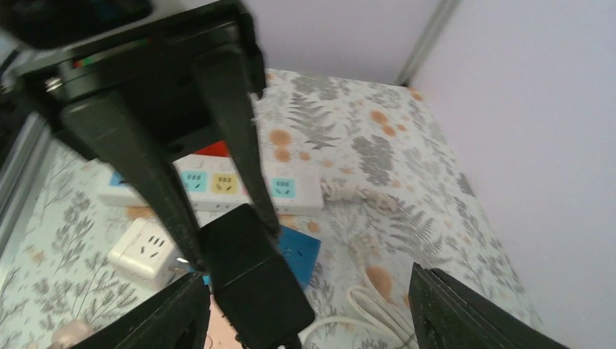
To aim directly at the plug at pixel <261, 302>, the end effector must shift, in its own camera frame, down.
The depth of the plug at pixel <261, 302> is 10.5 cm.
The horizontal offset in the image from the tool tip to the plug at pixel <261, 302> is 1.8 cm left.
